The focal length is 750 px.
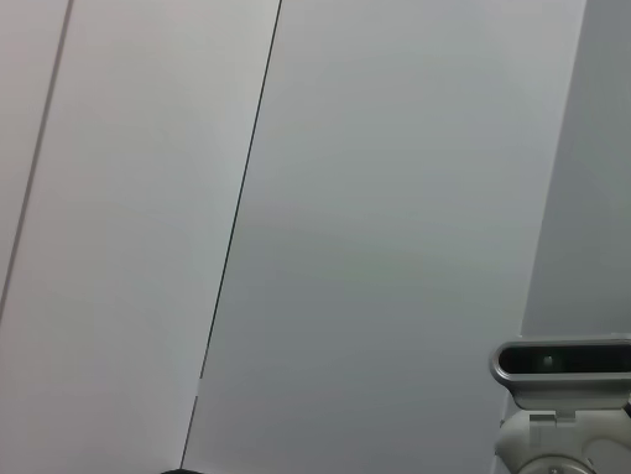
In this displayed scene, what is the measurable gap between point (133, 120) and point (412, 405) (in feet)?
1.553

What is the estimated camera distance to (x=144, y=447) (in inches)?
34.90

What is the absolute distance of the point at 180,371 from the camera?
0.945 metres

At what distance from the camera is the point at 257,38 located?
1.014 m

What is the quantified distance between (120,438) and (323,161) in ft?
1.401

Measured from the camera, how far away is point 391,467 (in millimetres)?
925

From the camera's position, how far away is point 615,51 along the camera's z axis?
4.561ft

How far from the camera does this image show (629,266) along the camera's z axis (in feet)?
4.320

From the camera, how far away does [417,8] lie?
3.275ft

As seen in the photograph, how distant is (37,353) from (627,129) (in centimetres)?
109.3

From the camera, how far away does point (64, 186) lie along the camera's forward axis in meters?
0.684

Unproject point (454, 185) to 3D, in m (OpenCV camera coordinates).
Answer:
(0.177, -0.066, 0.956)

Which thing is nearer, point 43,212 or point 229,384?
point 43,212

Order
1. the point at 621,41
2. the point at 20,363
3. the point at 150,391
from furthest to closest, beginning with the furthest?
the point at 621,41 → the point at 150,391 → the point at 20,363

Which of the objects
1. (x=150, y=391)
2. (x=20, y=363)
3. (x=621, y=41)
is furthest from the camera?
(x=621, y=41)

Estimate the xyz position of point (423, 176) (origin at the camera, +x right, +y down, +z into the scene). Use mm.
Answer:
(139, -78, 967)

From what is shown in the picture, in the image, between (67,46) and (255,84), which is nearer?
(67,46)

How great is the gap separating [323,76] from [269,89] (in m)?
0.076

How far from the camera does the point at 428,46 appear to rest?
0.988m

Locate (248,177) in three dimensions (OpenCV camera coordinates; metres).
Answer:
(-0.091, -0.080, 1.020)

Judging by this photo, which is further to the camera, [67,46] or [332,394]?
[332,394]

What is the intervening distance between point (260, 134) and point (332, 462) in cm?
44.1

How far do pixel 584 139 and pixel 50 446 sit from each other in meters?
1.049
